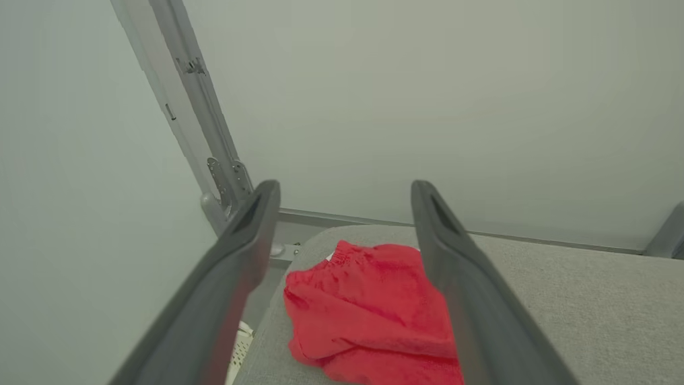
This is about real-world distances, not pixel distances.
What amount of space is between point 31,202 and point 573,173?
2.844ft

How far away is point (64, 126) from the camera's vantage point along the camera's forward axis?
41.1 centimetres

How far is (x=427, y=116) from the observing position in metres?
0.626

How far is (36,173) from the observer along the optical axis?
38.2cm

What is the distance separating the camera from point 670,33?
1.462 feet

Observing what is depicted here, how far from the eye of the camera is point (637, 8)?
436 millimetres

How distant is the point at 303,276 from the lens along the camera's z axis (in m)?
0.374

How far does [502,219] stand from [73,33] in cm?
84.8

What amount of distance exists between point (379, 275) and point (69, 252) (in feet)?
1.393

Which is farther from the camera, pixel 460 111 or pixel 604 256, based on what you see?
pixel 460 111

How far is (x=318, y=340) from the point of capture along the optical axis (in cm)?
29.3

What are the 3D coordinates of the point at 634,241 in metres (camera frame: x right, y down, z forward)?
(0.632, 0.106, 0.710)

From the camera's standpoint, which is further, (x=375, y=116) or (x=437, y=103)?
(x=375, y=116)

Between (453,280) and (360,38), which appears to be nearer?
(453,280)

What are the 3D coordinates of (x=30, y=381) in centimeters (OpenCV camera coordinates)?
(-39.4, 24.1, 39.7)

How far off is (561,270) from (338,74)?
463 mm

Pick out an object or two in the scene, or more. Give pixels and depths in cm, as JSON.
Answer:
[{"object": "garment", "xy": [368, 319], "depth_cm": 28.2}, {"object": "grey metal frame post", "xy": [187, 76], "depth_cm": 67.3}]

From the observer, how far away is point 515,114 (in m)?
0.584
